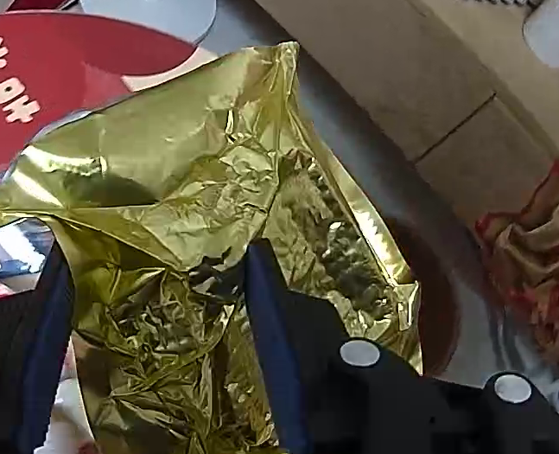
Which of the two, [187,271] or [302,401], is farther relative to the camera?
[187,271]

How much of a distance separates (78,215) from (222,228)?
0.03 metres

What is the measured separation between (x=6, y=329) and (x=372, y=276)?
0.290 ft

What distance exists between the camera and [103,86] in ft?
1.46

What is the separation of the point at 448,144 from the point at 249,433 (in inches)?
28.94

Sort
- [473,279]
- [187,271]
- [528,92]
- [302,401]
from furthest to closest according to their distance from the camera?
[473,279] → [528,92] → [187,271] → [302,401]

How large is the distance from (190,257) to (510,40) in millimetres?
745

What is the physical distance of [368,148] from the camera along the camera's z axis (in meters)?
1.10

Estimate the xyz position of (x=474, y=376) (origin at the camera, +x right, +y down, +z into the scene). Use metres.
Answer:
(0.416, 0.323, 1.035)

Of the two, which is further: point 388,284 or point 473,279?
point 473,279

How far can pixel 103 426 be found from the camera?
0.13 m

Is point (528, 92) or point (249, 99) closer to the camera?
point (249, 99)

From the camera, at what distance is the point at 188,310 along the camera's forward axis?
0.398ft

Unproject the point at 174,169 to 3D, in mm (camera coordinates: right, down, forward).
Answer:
(-24, -13, 122)

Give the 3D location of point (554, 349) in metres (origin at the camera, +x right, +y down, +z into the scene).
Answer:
(0.193, 0.092, 0.329)

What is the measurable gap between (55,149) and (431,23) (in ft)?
2.20

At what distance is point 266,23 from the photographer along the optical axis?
1119 mm

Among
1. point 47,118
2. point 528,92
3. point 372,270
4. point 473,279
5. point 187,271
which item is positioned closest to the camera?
point 187,271

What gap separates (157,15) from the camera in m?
0.99

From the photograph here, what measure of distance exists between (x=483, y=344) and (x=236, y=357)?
1067 mm

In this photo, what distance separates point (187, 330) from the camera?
0.402ft

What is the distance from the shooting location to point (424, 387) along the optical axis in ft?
0.26

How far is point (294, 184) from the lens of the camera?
0.13m
